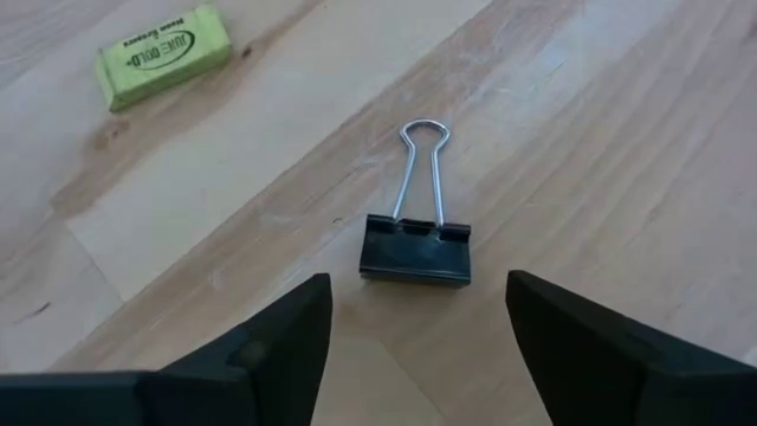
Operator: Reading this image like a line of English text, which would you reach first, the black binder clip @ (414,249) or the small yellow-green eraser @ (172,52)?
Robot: the small yellow-green eraser
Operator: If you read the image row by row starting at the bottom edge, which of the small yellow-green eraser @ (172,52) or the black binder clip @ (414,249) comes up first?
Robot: the black binder clip
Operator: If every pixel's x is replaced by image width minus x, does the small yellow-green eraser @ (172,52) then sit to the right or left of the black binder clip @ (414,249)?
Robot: right
